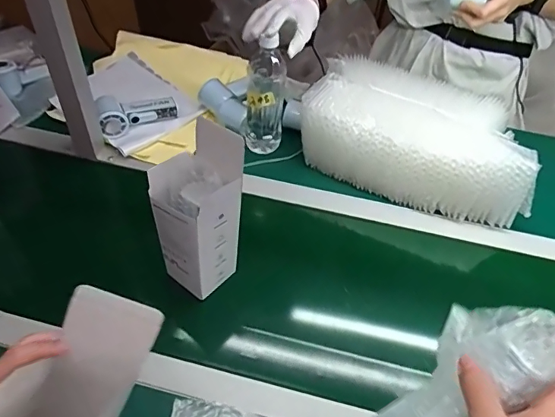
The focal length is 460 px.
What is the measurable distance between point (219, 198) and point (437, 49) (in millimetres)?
604

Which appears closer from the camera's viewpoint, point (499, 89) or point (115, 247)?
point (115, 247)

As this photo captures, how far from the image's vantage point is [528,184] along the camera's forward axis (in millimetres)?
690

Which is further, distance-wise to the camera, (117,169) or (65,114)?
(65,114)

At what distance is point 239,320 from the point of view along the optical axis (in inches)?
43.26

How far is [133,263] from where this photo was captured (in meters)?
0.850

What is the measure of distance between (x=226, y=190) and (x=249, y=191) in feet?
0.734

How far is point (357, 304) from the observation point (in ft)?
3.589

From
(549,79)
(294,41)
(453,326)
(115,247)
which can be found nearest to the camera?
(453,326)

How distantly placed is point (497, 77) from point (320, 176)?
43.7 centimetres

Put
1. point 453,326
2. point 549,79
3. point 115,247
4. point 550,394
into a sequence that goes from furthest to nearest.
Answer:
point 549,79 → point 115,247 → point 453,326 → point 550,394

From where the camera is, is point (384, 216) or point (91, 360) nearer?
point (91, 360)

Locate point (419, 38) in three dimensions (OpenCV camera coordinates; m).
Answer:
(0.282, -0.339, 0.925)

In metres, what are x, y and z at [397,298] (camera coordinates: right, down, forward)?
(0.277, 0.209, 1.073)

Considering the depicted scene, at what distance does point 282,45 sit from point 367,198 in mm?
291

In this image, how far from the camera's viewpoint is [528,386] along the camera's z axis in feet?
0.939

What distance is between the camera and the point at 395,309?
1.081 meters

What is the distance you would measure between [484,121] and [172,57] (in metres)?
0.634

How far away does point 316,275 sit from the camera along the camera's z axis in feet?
3.525

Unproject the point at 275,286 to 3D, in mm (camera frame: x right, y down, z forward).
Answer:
(-4, 183, 1080)

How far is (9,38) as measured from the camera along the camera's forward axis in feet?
3.283

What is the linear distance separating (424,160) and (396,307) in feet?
1.550

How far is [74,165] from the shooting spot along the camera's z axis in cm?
84.7
